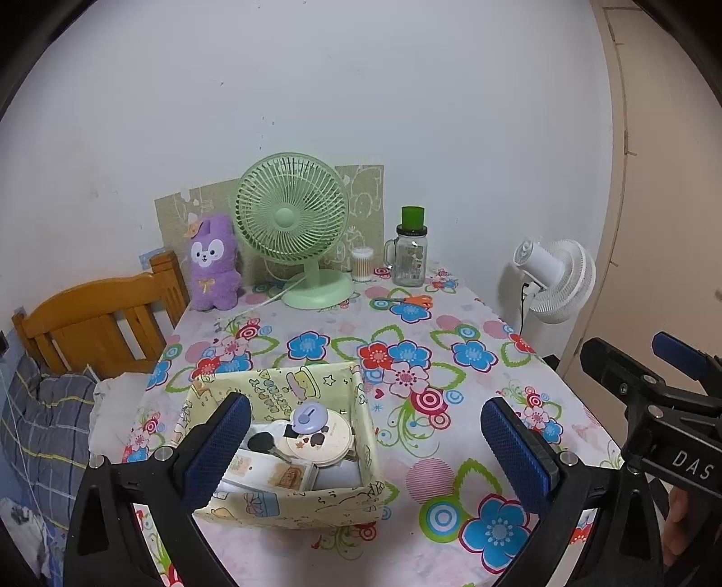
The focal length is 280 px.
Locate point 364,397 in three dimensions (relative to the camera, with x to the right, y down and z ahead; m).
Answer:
(0.001, 0.078, 0.260)

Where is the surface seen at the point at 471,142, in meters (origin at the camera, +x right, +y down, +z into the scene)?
(0.301, -0.488, 0.626)

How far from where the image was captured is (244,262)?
66.9 cm

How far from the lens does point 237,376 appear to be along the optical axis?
0.285 m

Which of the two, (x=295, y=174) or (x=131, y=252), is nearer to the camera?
(x=295, y=174)

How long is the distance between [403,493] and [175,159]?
2.600 ft

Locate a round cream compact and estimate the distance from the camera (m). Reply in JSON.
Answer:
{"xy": [316, 440], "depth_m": 0.272}

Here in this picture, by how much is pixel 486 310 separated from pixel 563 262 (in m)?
0.415

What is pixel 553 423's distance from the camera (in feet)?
1.008

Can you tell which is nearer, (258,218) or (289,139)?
(258,218)

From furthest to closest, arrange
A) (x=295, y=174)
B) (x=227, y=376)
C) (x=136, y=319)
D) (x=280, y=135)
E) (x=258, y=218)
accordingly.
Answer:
(x=136, y=319) > (x=280, y=135) > (x=258, y=218) > (x=295, y=174) > (x=227, y=376)

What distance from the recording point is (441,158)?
2.103 ft

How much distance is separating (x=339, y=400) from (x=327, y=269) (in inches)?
17.65

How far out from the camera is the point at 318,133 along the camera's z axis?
54.7cm

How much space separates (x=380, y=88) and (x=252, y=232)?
47.3 cm

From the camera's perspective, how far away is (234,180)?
1.816ft

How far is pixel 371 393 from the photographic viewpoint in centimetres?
38.8

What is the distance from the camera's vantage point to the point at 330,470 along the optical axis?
278mm

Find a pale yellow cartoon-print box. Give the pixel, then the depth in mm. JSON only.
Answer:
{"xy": [316, 501], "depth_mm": 171}

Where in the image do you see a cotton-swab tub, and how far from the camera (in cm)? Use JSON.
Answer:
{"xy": [362, 264], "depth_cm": 67.3}

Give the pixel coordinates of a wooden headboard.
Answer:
[95,321]

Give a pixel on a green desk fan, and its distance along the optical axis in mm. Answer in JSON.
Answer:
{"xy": [293, 226], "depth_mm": 448}

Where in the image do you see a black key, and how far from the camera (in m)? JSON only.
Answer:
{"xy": [264, 443], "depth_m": 0.272}
